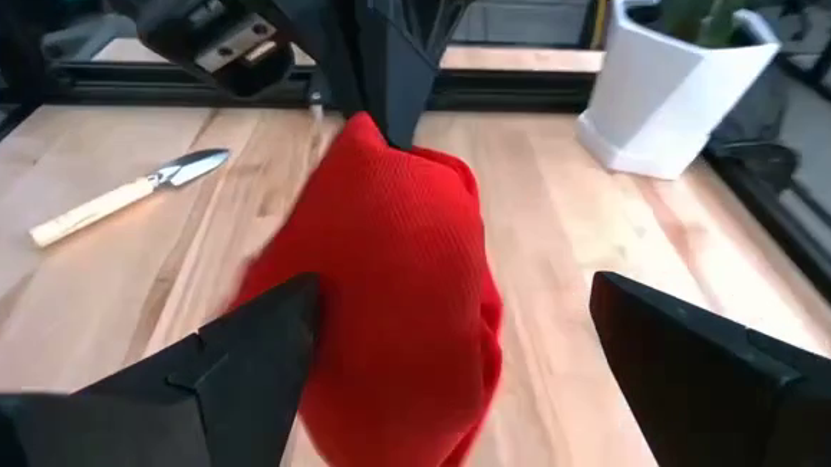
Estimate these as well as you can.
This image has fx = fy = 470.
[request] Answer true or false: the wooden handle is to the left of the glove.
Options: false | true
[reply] true
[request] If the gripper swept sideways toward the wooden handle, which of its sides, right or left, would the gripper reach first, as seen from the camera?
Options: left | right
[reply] right
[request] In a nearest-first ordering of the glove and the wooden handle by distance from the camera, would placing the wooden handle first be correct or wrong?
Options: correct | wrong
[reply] wrong
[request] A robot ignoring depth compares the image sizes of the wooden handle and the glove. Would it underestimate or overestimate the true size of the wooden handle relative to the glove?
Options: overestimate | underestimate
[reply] underestimate
